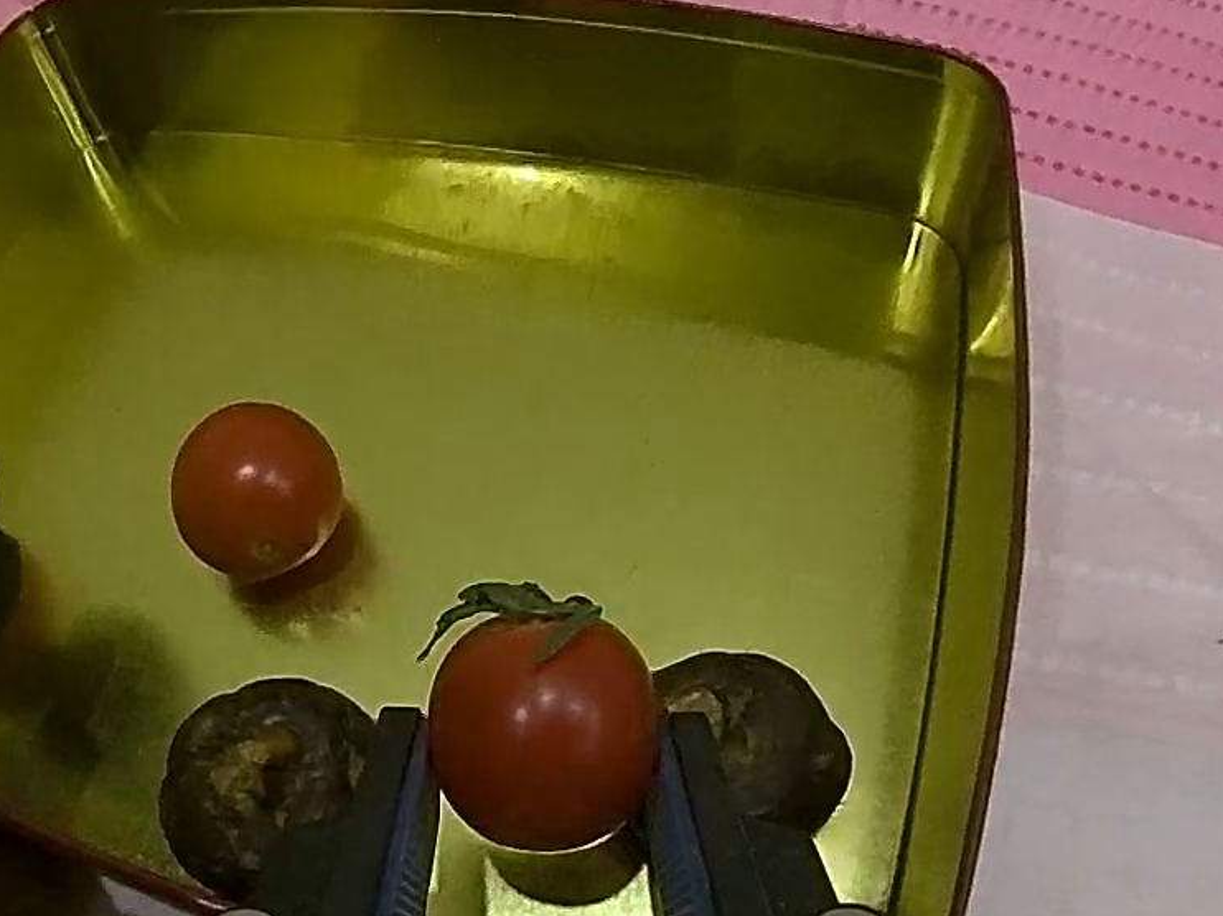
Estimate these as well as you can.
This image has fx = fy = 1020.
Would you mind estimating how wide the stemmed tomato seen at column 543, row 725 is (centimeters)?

2.6 cm

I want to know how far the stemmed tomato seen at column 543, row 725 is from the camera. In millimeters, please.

106 mm

